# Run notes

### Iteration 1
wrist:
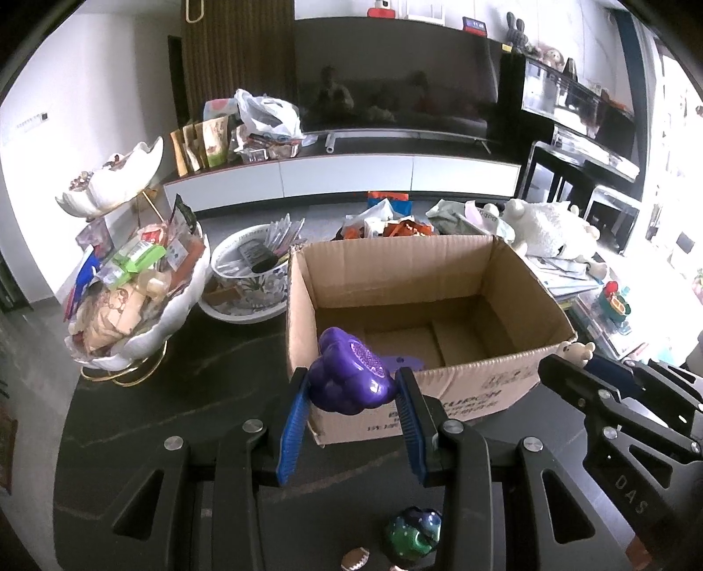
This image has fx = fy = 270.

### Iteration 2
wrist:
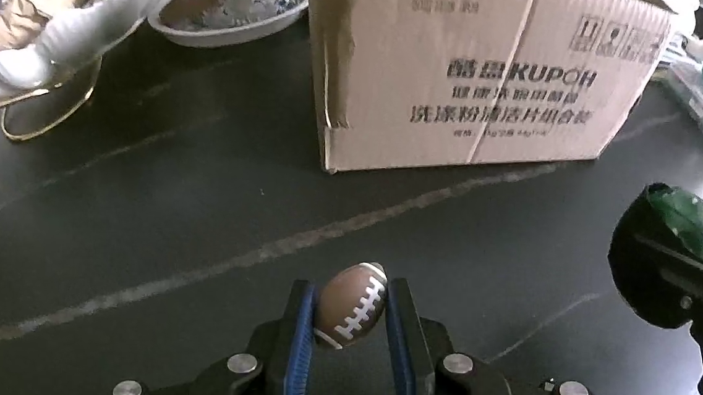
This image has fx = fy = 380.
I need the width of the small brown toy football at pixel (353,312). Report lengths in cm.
1.8 cm.
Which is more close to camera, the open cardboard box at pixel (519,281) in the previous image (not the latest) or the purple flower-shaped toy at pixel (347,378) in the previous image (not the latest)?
The purple flower-shaped toy.
